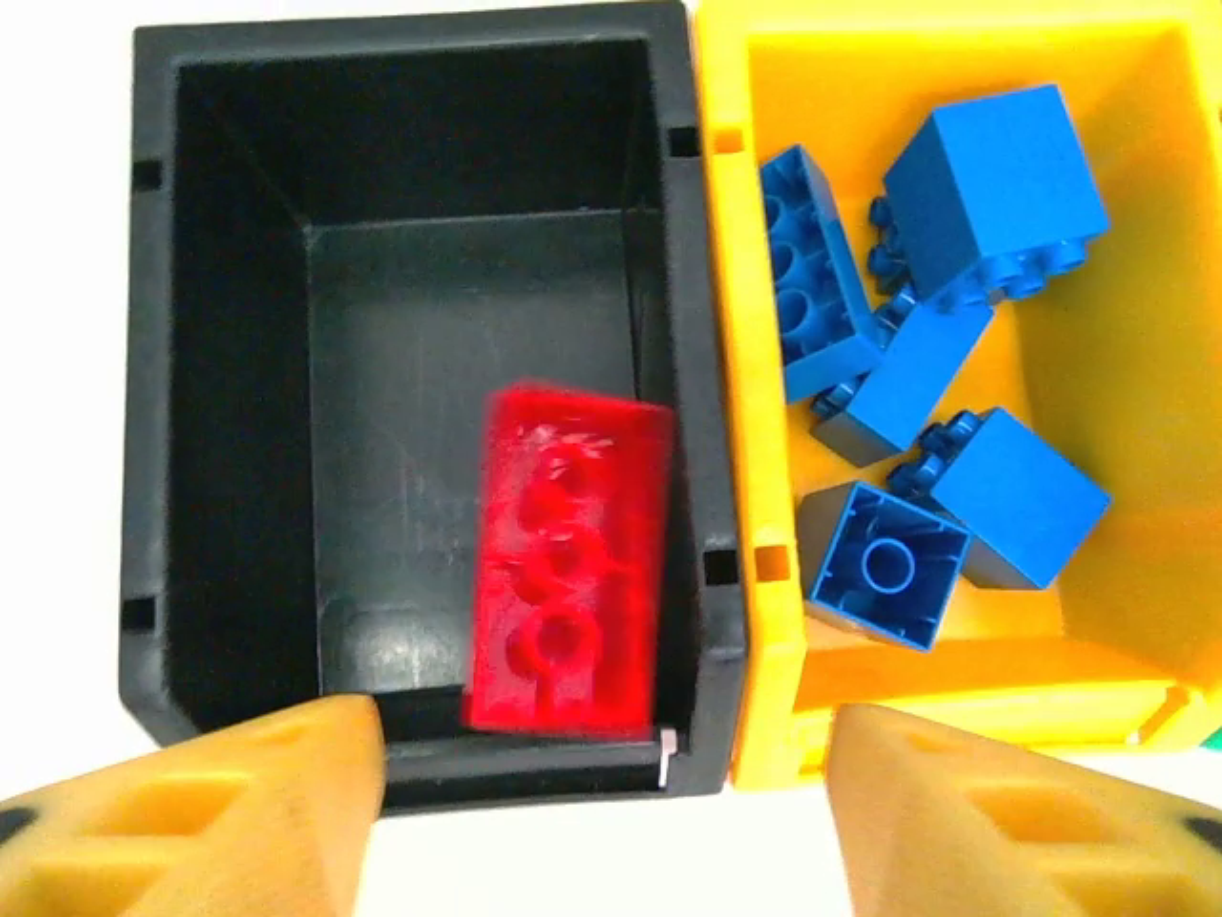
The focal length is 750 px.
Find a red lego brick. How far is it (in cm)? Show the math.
Location: (575, 459)
Opposite edges: (556, 733), (582, 394)
Size in pixels = √((582 − 556)² + (733 − 394)²) = 340 px
Physical size ≈ 7.2 cm
Depth = focal length × physical size ÷ size in pixels = 750 × 7.2 ÷ 340 = 15.9 cm
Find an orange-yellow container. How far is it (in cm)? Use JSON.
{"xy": [1104, 660], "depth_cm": 19.4}
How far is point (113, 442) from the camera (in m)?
0.23
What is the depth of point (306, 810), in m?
0.07
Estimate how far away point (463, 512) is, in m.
0.22
